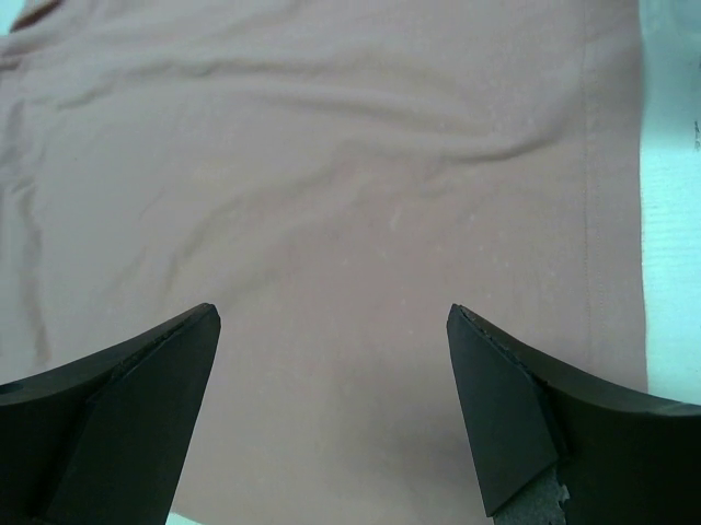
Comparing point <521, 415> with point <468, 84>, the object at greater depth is point <468, 84>.
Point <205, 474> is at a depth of 316 mm.
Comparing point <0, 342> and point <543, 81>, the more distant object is point <0, 342>.
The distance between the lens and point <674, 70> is 218 mm.
